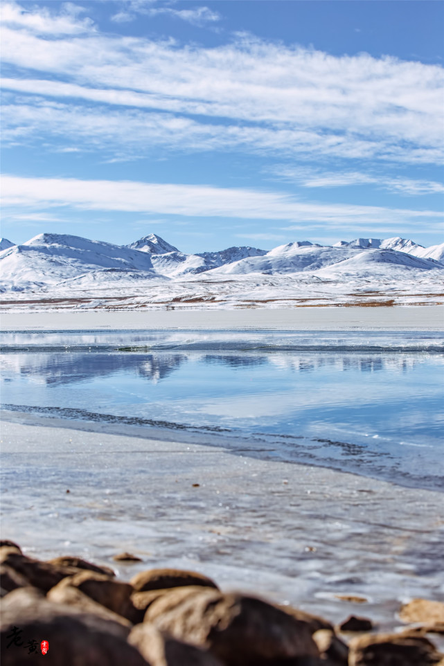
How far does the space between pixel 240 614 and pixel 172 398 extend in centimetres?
871

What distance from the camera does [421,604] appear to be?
11.5 feet

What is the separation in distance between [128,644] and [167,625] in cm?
37

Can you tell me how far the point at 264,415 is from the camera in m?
9.70

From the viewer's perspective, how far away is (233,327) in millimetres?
34312

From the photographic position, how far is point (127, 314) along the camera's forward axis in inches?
2318

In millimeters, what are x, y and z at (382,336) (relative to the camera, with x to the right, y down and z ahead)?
(6355, 151, 24719)

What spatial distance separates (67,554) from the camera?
166 inches

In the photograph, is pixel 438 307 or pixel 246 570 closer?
pixel 246 570

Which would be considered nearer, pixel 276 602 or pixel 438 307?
pixel 276 602

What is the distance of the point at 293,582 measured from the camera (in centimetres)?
382

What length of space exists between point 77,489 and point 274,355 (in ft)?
43.6

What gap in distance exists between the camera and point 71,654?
241cm

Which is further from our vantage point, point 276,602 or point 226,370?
point 226,370

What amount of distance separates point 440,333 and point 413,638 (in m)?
24.6

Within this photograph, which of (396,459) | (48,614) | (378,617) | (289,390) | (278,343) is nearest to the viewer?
(48,614)

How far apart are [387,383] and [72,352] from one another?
1219 centimetres

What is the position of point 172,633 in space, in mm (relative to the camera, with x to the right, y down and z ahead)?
(-222, 1361, 2814)

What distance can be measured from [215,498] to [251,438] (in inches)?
104

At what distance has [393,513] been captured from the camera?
5.11 metres

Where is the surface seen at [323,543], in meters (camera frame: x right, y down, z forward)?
(0.73, 1.51, 4.47)

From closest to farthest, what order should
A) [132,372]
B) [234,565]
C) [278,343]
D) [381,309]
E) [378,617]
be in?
[378,617] < [234,565] < [132,372] < [278,343] < [381,309]

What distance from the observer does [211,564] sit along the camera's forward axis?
13.3 ft
